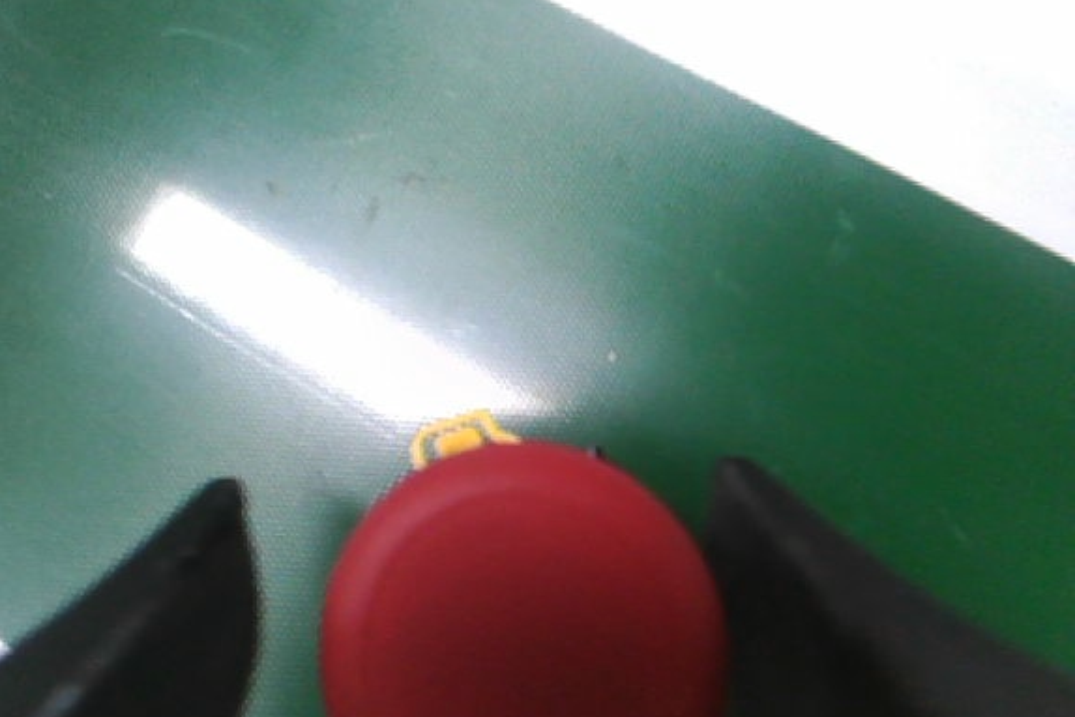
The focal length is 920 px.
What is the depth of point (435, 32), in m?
0.173
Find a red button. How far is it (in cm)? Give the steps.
Position in the image: (523, 609)
Endpoints: (326, 600), (718, 600)
Span in the image = 718 - 326 = 392 px
Physical span ≈ 4.4 cm
Distance from the camera = focal length · physical span / span in the image = 920 · 4.4 / 392 = 10.3 cm
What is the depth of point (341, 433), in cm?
16.1
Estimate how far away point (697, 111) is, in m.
0.167
